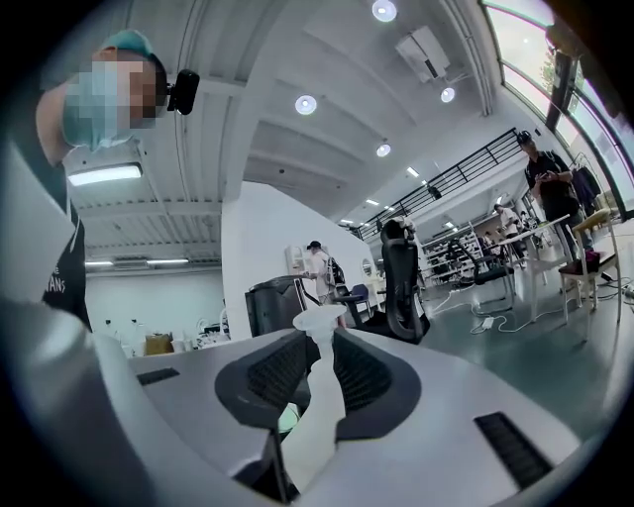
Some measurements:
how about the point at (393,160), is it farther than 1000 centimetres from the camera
No
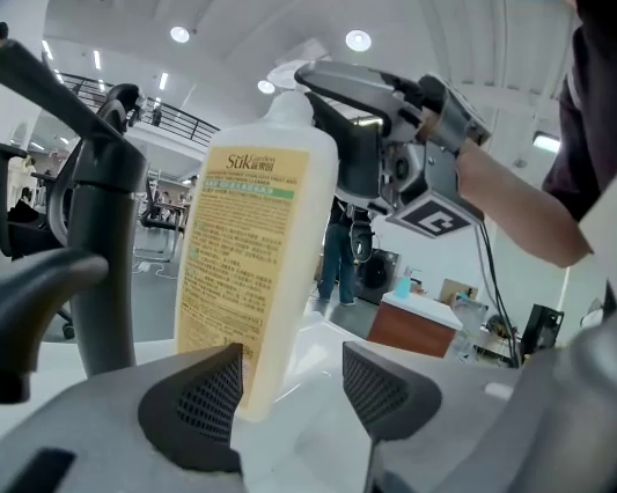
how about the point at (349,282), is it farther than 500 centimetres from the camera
No
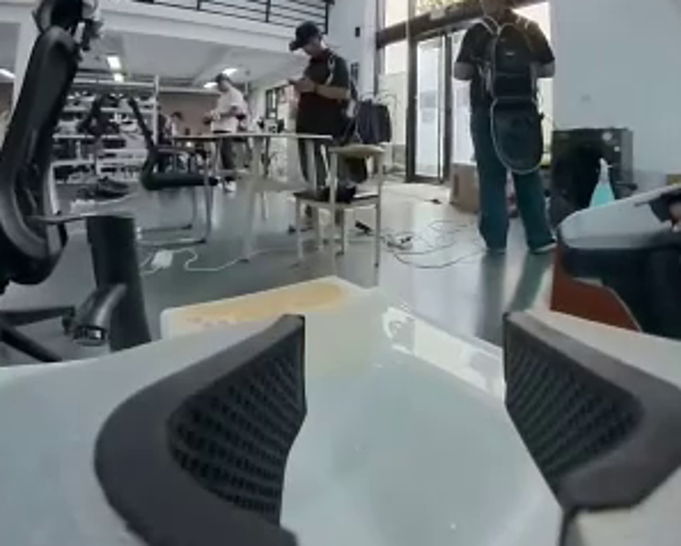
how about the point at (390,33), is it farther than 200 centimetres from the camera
Yes
